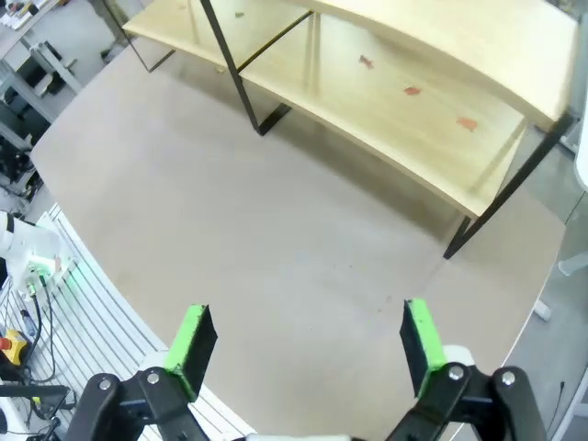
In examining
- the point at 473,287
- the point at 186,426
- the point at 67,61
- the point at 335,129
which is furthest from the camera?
the point at 67,61

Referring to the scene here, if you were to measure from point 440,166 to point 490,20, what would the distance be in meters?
0.189

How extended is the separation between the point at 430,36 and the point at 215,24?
0.291 m

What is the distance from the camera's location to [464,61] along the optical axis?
0.657 ft

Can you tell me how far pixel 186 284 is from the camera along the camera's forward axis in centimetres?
53.5

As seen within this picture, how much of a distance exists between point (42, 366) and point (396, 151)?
97.1 centimetres

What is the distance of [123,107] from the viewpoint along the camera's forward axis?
28.09 inches

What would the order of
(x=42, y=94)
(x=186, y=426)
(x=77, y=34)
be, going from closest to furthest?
1. (x=186, y=426)
2. (x=42, y=94)
3. (x=77, y=34)

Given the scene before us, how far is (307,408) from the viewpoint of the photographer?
1.450 ft

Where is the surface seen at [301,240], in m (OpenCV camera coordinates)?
(0.012, 0.021, 0.532)

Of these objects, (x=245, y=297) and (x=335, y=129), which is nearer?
(x=335, y=129)

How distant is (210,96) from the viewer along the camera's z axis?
671 millimetres

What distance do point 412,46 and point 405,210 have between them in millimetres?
334

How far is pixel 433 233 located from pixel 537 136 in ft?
5.076

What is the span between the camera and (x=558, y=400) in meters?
1.014

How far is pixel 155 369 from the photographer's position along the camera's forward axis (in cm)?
9.4

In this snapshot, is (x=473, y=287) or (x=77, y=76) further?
(x=77, y=76)

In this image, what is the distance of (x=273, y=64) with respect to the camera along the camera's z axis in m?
0.462

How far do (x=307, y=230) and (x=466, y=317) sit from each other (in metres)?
0.290

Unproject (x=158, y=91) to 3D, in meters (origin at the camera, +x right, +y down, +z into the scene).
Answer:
(-0.327, -0.326, 0.708)

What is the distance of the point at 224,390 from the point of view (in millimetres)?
467

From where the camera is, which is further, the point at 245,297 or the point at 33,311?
the point at 33,311

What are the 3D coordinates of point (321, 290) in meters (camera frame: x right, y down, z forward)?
(0.040, 0.097, 0.500)
